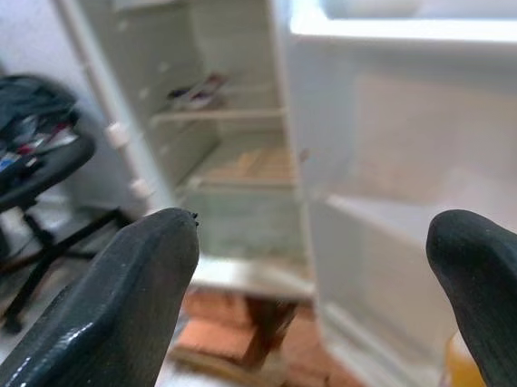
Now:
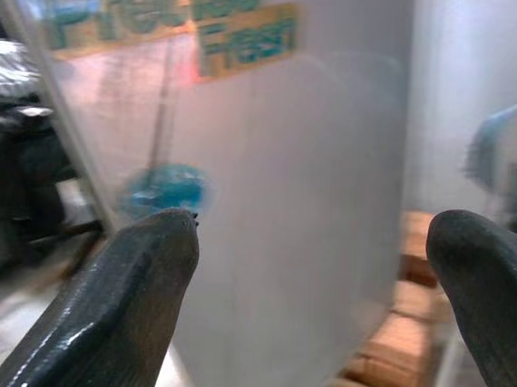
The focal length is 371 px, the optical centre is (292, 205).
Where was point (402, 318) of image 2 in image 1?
hidden
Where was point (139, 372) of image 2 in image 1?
on the gripper
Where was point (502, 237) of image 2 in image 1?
on the gripper
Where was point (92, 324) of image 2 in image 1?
on the gripper
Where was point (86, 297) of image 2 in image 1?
on the gripper
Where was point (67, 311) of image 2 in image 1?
on the gripper
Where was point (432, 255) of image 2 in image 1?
on the gripper
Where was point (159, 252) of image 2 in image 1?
on the gripper
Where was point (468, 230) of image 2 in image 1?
on the gripper
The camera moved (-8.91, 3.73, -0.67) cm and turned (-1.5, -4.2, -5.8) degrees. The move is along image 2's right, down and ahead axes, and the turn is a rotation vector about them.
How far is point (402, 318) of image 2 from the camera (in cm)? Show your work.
In image 1: hidden, so can't triangulate
Estimated depth ≈ 81.6 cm
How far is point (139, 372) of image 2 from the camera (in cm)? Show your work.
In image 1: it moves with the camera, so can't triangulate
Estimated depth ≈ 6.8 cm
